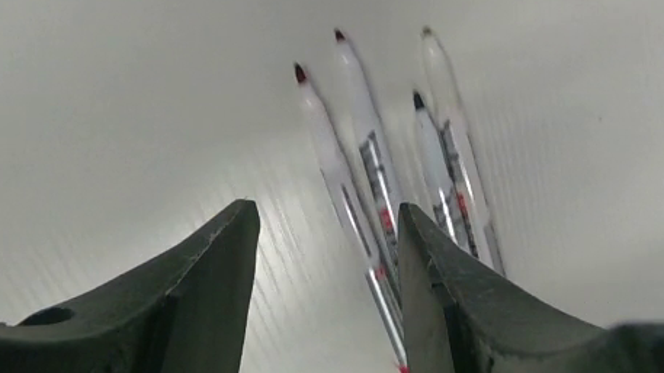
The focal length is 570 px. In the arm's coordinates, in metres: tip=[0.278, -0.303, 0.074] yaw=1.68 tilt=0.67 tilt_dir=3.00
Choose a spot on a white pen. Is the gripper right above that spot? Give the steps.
White pen: pixel (333, 166)
Going straight down, the gripper lands at: (325, 160)
Error right in the image ~ 0.003 m
Error up in the image ~ -0.002 m
Image right, in the arm's axes = (cos(yaw), sin(yaw)) = (cos(1.68), sin(1.68)) = (-0.109, 0.994)
Image up, in the arm's axes = (-sin(yaw), cos(yaw)) = (-0.994, -0.109)
Move = error right * image right + error up * image up = 0.003 * (-0.109, 0.994) + (-0.002) * (-0.994, -0.109) = (0.002, 0.003) m
Target = tip + move = (0.278, -0.303) + (0.002, 0.003) = (0.280, -0.300) m
Length of the move = sqrt(0.002**2 + 0.003**2) = 0.004 m
Lined up (within 0.02 m)? 0.004 < 0.02, so yes
